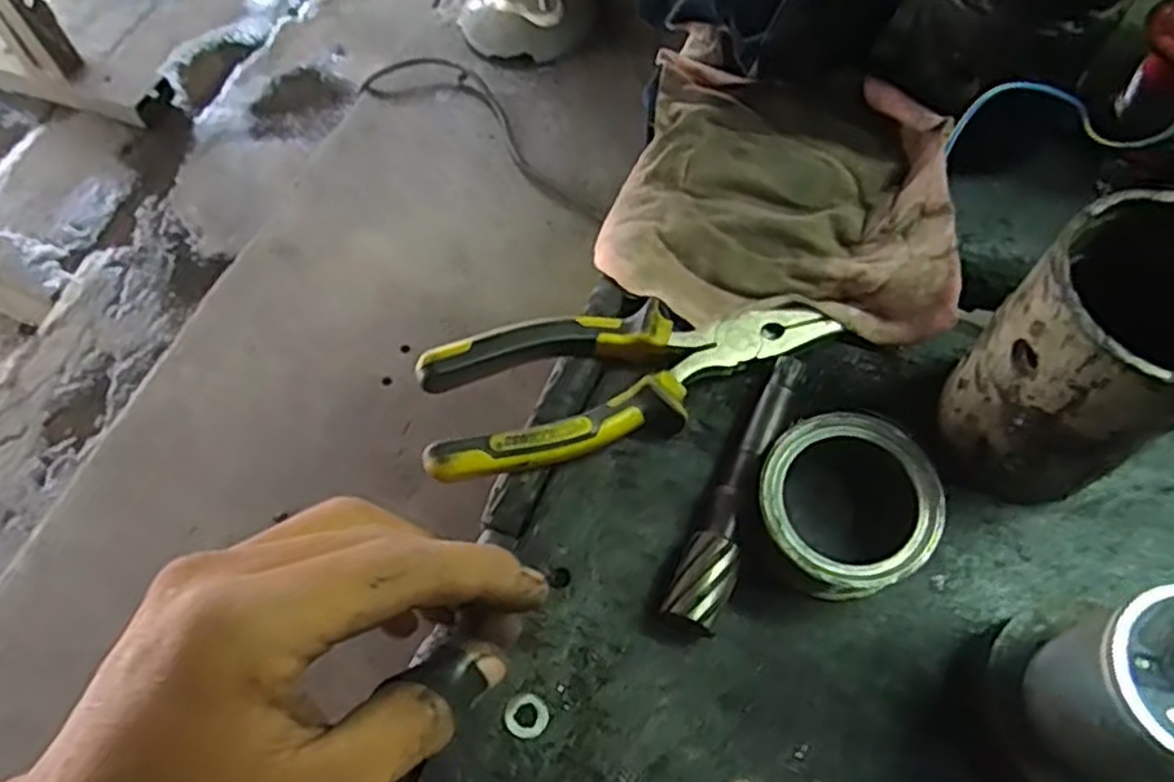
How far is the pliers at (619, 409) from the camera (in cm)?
32.3
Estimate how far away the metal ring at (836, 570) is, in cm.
30.2
